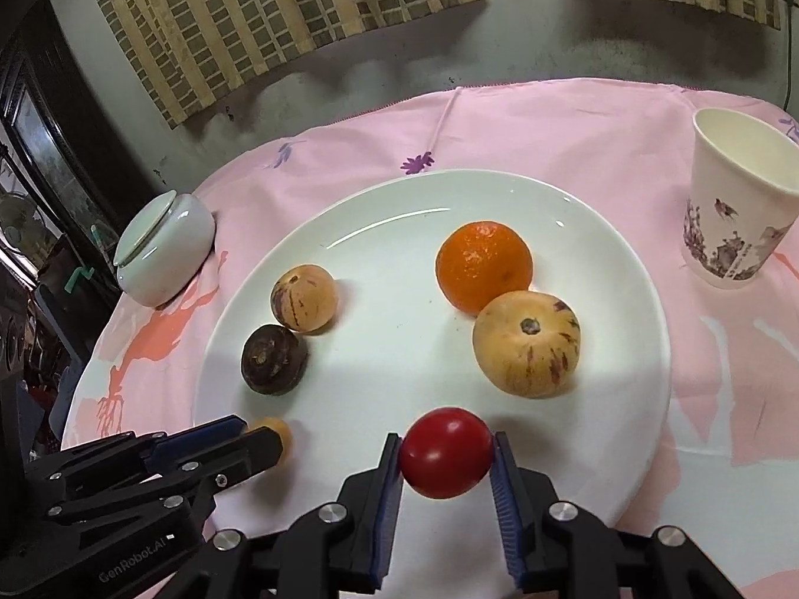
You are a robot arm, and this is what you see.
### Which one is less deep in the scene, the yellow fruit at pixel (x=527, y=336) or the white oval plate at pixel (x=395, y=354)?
The yellow fruit.

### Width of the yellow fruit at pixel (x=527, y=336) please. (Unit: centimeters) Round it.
The yellow fruit at pixel (x=527, y=336): about 5 centimeters.

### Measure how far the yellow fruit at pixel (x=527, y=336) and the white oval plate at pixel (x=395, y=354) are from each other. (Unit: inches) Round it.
About 3 inches.

